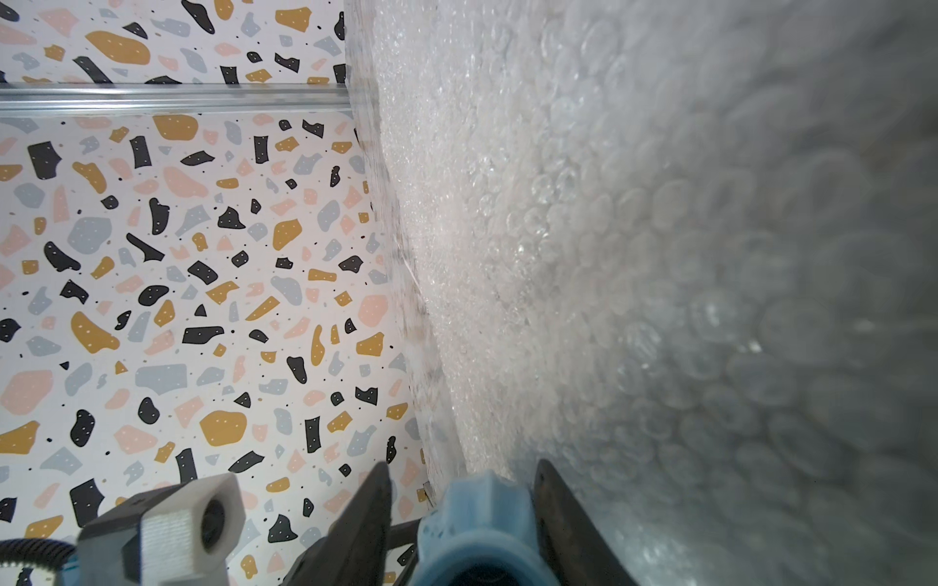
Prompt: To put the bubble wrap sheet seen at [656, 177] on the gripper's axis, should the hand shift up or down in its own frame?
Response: Up.

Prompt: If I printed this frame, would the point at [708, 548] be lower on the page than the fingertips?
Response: Yes.

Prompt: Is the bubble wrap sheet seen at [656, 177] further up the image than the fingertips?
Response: Yes.

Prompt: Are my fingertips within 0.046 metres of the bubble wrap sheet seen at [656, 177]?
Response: No.

